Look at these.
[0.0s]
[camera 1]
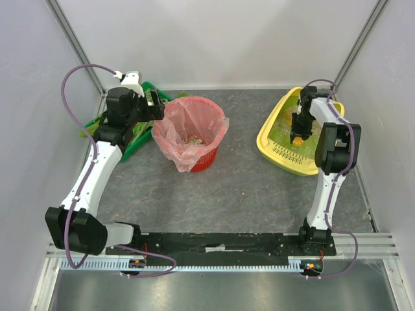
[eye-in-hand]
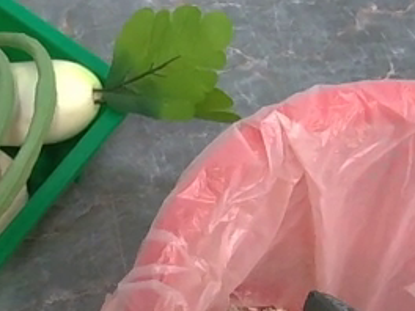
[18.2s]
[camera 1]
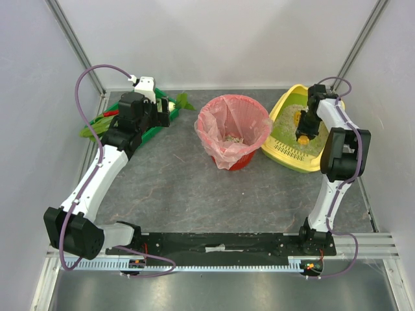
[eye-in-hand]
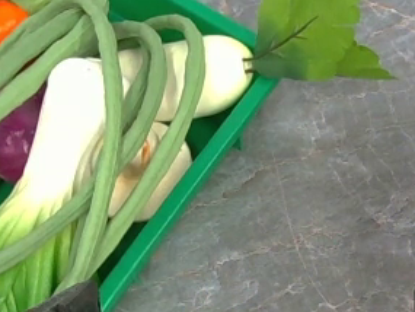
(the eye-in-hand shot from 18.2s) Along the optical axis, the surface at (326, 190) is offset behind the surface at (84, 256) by ninety-nine millimetres.
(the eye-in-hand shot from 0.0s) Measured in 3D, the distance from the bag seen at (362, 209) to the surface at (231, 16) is two hundred eighty-seven millimetres.
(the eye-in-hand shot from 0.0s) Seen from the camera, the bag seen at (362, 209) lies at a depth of two hundred ninety-eight millimetres.
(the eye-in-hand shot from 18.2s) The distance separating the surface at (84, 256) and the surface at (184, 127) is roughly ninety-six millimetres.
